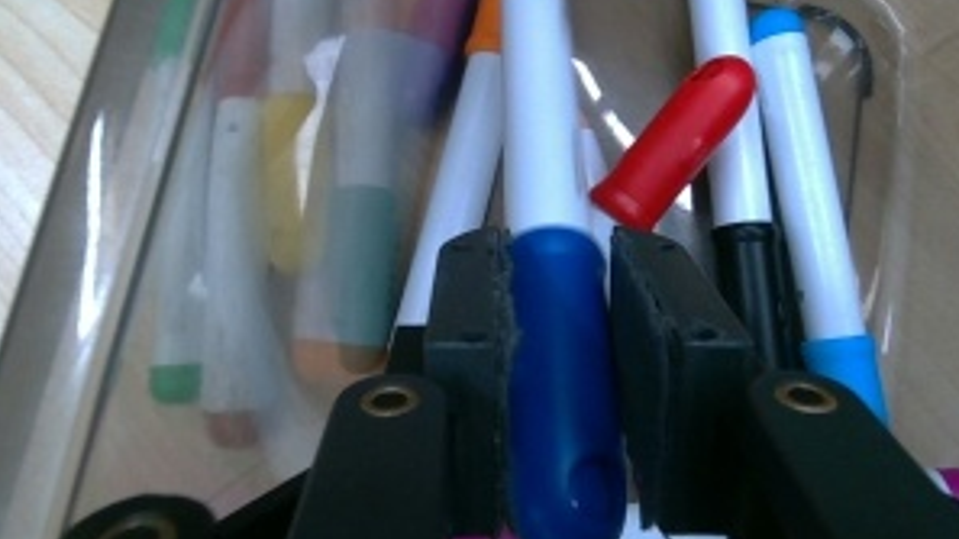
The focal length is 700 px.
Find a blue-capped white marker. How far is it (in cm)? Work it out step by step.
Location: (841, 346)
Edges: (783, 225), (840, 213)
Apparent span = √((840 − 783)² + (225 − 213)²) = 58 px
Physical span ≈ 1.4 cm
Depth = focal length × physical span ÷ apparent span = 700 × 1.4 ÷ 58 = 16.9 cm
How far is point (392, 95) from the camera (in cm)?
18.8
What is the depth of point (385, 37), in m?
0.190
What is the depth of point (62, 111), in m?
0.196
